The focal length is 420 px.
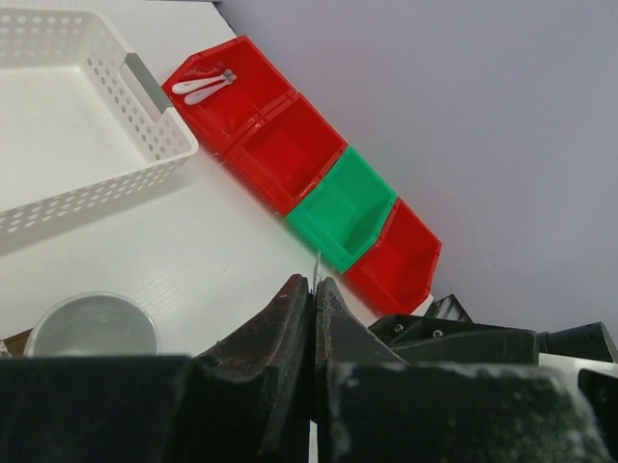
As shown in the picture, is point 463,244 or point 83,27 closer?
point 83,27

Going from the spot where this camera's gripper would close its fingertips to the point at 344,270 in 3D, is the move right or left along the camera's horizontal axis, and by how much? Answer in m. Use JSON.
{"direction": "right", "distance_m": 0.051}

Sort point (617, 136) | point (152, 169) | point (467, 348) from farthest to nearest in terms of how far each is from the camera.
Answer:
point (617, 136) → point (152, 169) → point (467, 348)

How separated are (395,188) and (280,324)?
0.726 meters

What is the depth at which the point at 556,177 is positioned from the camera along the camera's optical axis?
633 millimetres

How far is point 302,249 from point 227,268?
137 mm

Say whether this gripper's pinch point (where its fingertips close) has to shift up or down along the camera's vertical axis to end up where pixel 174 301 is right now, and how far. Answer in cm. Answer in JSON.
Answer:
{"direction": "down", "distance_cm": 6.0}

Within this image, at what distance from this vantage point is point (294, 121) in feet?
2.299

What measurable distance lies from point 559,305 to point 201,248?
0.610m

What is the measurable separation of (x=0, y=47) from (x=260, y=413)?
559 mm

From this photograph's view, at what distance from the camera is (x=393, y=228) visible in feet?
2.407

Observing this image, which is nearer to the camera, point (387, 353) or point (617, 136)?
point (387, 353)

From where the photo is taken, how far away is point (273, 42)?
816 mm

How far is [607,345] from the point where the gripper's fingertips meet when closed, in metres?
0.251

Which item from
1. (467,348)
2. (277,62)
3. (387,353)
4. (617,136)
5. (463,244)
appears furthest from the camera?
(277,62)

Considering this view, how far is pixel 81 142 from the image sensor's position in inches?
19.55

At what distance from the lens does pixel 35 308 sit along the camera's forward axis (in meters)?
0.391

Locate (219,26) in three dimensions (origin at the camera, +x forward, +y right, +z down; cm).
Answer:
(77.2, -16.2, -37.4)

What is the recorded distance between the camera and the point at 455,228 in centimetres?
75.9

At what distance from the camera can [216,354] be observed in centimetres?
8.0

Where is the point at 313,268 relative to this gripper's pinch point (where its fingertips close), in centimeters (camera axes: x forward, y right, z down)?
(47.7, 0.5, 3.7)

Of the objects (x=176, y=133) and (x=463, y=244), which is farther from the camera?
(x=463, y=244)

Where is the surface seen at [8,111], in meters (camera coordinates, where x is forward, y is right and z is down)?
(0.460, -0.321, -0.128)

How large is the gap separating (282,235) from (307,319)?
51.5cm

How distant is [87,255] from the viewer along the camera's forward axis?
1.448ft

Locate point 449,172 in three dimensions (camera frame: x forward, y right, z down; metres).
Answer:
(0.725, 0.247, -0.104)

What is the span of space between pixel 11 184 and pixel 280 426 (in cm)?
47.0
